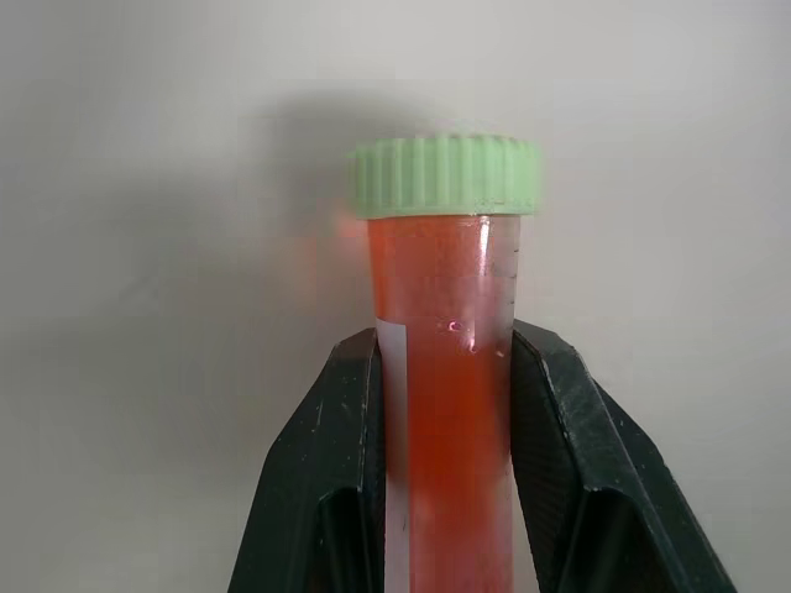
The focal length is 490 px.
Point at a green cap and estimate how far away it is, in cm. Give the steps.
Position in the image: (443, 173)
Endpoints: (357, 178), (538, 173)
Apparent size = sqrt((538 - 357)^2 + (178 - 173)^2) = 181 px
Real size: about 2.9 cm
Distance from the camera = focal length * real size / apparent size = 490 * 2.9 / 181 = 7.9 cm
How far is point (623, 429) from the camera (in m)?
0.06
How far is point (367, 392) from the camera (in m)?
0.07
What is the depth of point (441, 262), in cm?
7.6
